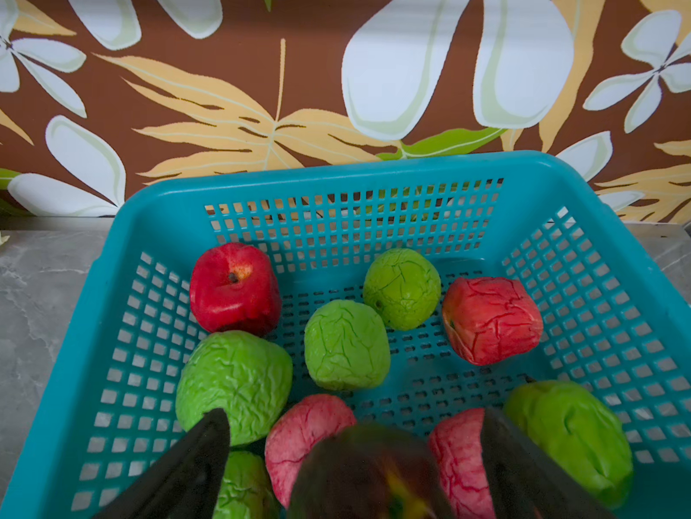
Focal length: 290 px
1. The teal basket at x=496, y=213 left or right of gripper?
right
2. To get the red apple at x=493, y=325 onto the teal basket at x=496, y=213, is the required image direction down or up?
up
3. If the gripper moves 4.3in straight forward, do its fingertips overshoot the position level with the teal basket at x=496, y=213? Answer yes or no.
No.
